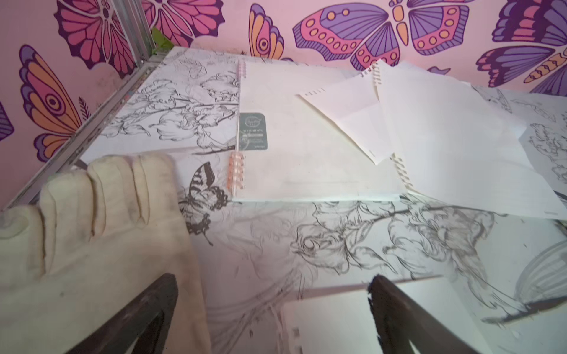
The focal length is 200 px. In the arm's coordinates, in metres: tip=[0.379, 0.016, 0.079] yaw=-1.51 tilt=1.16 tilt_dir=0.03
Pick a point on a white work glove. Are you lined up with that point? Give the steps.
White work glove: at (79, 262)
Going straight down, the gripper lands at: (266, 308)
Gap right in the image ≈ -0.131 m
Gap up in the image ≈ 0.020 m
Image right, in the arm's axes = (cos(yaw), sin(yaw)) = (cos(-1.51), sin(-1.51)) = (0.061, -0.998)
Image up, in the arm's axes = (-sin(yaw), cos(yaw)) = (0.998, 0.061)
Move = gap right * image right + gap up * image up = -0.131 * (0.061, -0.998) + 0.020 * (0.998, 0.061) = (0.012, 0.132) m
New position = tip + move = (0.379, 0.016) + (0.012, 0.132) = (0.391, 0.148) m
Distance to move = sqrt(0.012^2 + 0.132^2) = 0.133 m
Lined up (within 0.02 m)? 0.133 >= 0.02, so no
